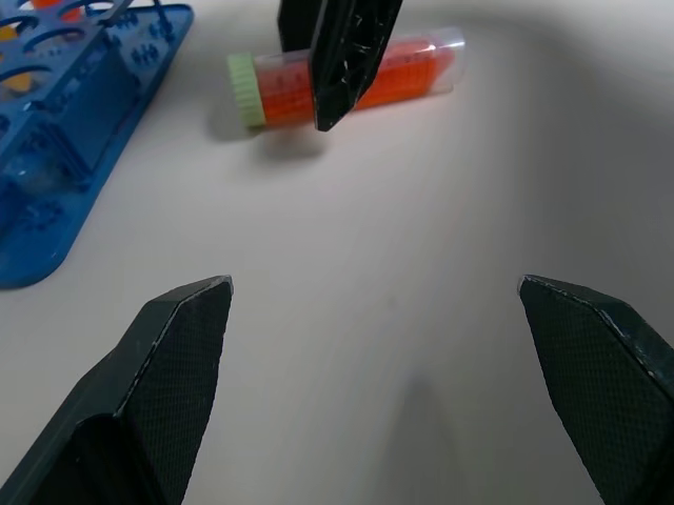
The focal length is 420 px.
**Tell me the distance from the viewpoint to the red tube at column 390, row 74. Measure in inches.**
8.3 in

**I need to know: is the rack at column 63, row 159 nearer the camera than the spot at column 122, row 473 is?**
no

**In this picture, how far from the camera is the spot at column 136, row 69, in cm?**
24.7 cm

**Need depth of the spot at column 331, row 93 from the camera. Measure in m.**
0.175 m

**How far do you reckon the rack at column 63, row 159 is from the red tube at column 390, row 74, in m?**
0.157 m

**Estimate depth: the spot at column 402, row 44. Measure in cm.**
21.2 cm

